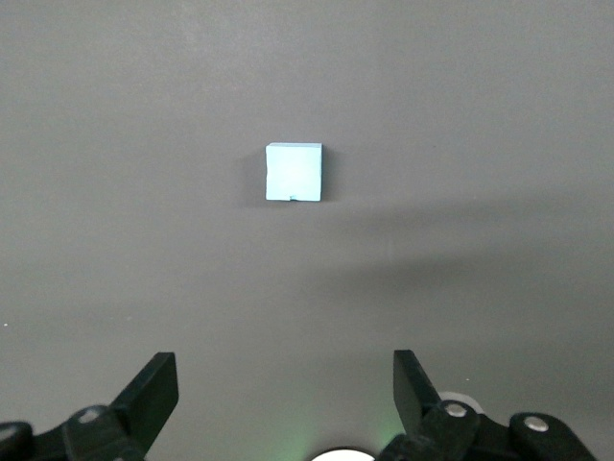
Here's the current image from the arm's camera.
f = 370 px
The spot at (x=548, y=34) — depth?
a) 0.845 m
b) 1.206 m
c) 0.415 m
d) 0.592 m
c
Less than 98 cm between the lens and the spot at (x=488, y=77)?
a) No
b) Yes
b
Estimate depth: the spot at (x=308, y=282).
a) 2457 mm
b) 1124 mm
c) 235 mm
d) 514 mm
d
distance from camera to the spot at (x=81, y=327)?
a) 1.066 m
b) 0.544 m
b
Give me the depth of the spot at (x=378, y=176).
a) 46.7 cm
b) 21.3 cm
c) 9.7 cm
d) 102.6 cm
a
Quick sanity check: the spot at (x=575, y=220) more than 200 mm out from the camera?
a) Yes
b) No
a
